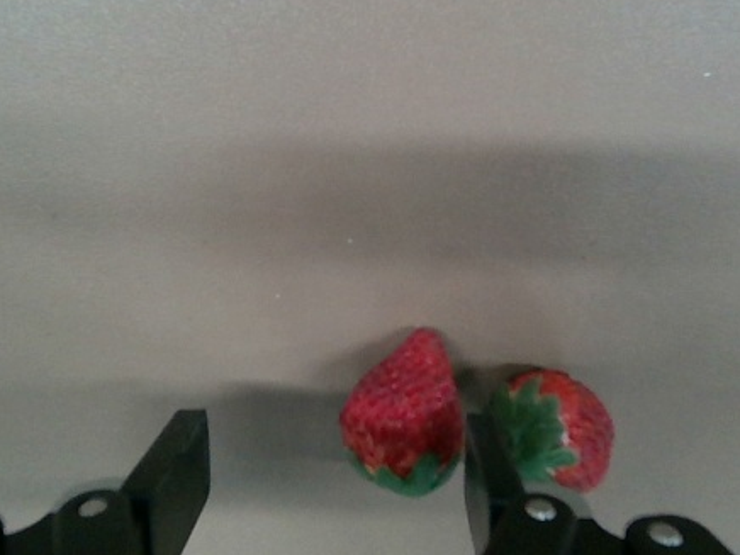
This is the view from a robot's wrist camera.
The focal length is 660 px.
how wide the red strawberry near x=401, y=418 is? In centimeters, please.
3.1 cm
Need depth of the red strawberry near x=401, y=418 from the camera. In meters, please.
0.153 m
